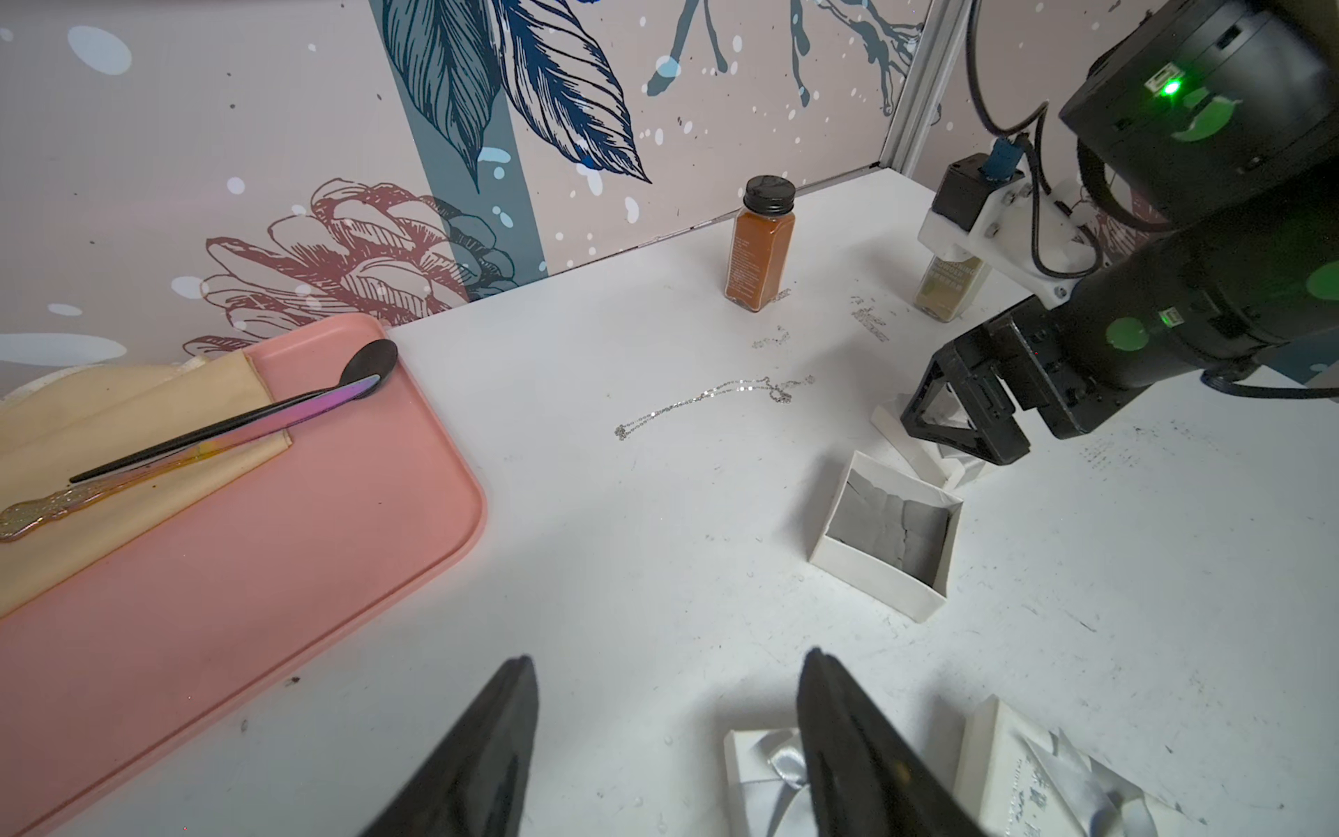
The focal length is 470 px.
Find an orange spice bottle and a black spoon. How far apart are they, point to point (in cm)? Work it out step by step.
Orange spice bottle: pixel (764, 222), depth ≈ 40.0 cm
Black spoon: pixel (374, 358), depth ≈ 37.7 cm
Difference across the image ≈ 33.7 cm
Depth difference = 40.0 − 37.7 = 2.3 cm
Straight-line distance = √(difference across the image² + depth difference²) = √(33.7² + 2.3²) = 33.8 cm
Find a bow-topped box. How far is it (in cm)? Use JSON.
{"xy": [1029, 786], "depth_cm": 20.2}
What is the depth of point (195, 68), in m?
0.299
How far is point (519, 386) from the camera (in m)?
0.389
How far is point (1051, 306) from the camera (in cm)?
28.1
